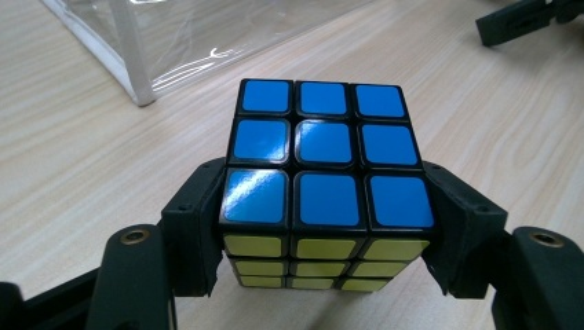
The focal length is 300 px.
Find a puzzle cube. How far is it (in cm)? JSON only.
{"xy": [327, 223], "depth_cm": 6.7}
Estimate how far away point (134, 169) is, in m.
0.142
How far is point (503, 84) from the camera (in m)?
0.207
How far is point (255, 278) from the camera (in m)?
0.094
